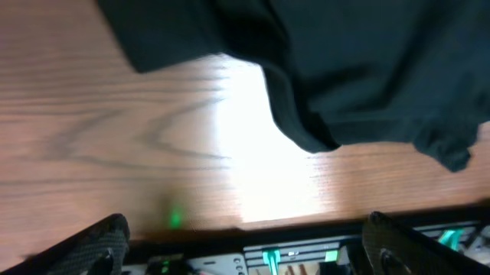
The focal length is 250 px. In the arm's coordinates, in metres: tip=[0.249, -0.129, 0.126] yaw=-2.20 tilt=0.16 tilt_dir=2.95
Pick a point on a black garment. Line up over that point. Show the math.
Black garment: pixel (375, 64)
Going straight down, the gripper lands at: (235, 85)
Error right in the image ≈ 0.115 m
Error up in the image ≈ 0.018 m
Image right, in the arm's axes = (cos(yaw), sin(yaw)) = (cos(-2.20), sin(-2.20)) = (-0.589, -0.808)
Image up, in the arm's axes = (-sin(yaw), cos(yaw)) = (0.808, -0.589)
Move = error right × image right + error up × image up = 0.115 × (-0.589, -0.808) + 0.018 × (0.808, -0.589) = (-0.053, -0.104) m
Target = tip + move = (0.249, -0.129) + (-0.053, -0.104) = (0.196, -0.233) m
Distance to move = √((-0.053)² + (-0.104)²) = 0.117 m
Lined up before moving (within 0.02 m)? 0.117 ≥ 0.02, so no
